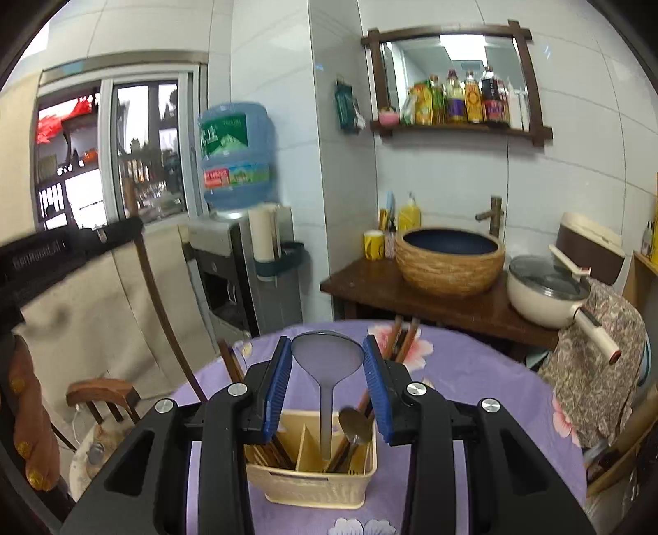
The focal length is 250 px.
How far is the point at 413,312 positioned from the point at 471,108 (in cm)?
76.7

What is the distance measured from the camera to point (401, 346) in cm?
21.2

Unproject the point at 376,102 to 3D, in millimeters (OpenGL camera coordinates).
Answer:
(212, 782, -917)

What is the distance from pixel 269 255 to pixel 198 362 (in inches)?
27.95

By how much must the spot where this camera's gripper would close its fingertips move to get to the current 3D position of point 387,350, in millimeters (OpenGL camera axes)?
(52, -28, -86)

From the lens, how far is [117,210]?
0.674 metres

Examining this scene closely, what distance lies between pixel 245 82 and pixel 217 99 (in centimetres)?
15.2

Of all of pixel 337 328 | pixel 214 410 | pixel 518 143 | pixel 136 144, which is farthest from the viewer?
pixel 136 144

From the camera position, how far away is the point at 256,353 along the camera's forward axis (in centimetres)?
53.5

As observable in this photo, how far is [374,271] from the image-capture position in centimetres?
94.1

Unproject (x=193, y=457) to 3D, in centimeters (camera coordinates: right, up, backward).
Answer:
(-21.8, -29.1, -28.8)

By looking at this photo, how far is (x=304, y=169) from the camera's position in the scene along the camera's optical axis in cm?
82.6

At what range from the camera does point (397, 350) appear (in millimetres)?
213

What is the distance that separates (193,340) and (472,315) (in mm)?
1110

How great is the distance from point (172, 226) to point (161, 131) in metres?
0.454

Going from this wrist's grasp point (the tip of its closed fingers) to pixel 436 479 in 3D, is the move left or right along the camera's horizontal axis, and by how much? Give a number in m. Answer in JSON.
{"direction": "right", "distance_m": 0.024}

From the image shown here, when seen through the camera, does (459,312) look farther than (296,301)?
No

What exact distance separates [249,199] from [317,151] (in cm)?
28.8

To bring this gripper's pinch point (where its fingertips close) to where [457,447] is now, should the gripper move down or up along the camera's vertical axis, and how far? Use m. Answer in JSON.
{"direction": "down", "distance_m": 0.220}

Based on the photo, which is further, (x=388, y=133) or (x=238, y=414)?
(x=388, y=133)

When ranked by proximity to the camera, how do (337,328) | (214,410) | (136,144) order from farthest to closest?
(136,144) → (337,328) → (214,410)

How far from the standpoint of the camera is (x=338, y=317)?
3.337ft

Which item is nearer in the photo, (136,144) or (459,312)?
(459,312)

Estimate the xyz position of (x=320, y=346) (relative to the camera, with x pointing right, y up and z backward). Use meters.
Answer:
(-0.004, -0.034, -0.122)

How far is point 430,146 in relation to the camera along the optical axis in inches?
35.13

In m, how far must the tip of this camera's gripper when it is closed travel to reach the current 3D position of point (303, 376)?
0.378

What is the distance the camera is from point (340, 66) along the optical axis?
2.395 feet
